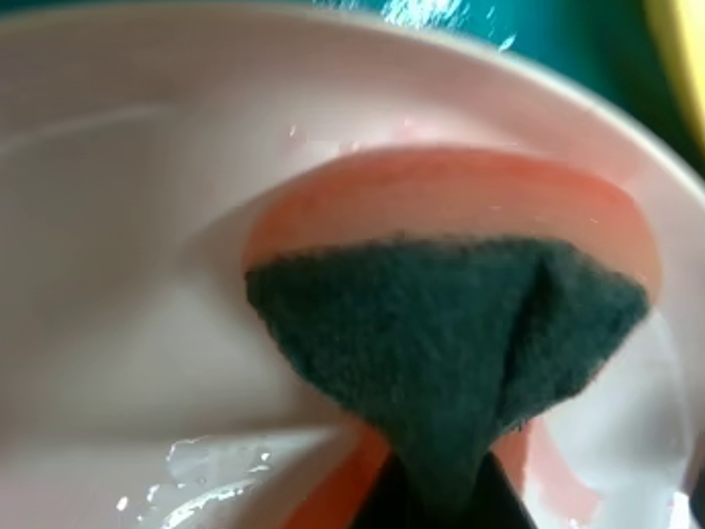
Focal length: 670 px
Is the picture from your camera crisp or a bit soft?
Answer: A bit soft
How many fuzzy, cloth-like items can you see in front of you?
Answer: One
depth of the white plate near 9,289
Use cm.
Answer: 10.0 cm
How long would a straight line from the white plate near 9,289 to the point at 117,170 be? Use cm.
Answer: 2.3 cm
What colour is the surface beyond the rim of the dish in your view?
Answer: Teal
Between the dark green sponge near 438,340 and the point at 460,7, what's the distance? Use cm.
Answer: 4.8 cm
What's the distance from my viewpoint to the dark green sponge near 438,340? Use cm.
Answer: 9.0 cm
